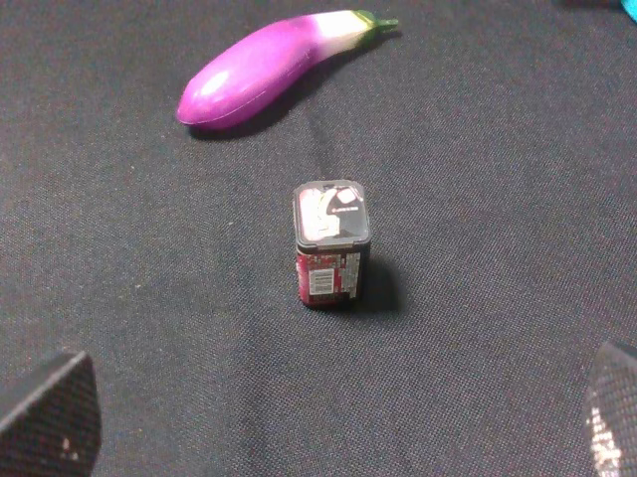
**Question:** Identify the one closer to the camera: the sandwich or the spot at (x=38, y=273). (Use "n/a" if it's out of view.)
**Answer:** n/a

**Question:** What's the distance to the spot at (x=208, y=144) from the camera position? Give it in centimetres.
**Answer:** 47.1 centimeters.

